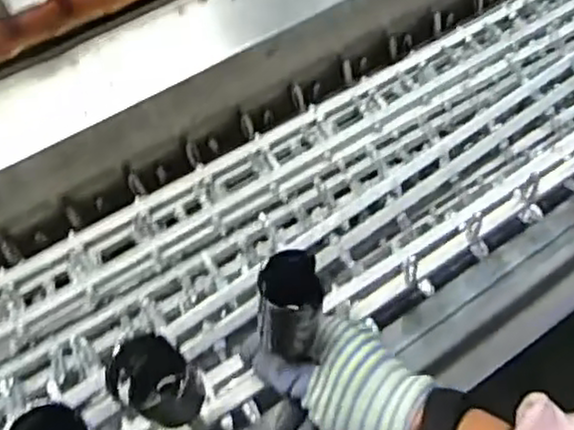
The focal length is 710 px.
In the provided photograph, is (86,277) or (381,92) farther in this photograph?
(381,92)

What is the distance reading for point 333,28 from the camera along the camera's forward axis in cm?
81.5

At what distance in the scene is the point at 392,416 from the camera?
0.483 metres

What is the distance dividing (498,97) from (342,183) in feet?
0.654

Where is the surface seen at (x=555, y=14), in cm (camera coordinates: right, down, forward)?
(31.7, -23.6, 79.0)

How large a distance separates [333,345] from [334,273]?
0.680ft

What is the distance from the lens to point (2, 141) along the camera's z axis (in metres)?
0.668

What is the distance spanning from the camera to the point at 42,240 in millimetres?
748

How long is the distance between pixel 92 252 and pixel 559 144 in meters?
0.493

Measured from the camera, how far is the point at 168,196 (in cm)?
75.5

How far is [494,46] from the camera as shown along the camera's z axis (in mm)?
792

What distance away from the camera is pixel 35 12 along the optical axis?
66.9cm

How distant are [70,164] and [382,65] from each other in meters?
0.354

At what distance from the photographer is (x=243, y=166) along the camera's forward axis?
772 mm

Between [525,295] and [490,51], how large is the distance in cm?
27.6

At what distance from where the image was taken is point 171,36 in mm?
690

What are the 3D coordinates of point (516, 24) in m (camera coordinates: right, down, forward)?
(0.276, -0.229, 0.813)

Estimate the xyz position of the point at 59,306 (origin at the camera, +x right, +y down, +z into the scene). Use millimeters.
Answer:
(-206, 80, 708)

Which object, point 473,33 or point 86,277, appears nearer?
point 86,277

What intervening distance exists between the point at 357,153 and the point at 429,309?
0.179 m
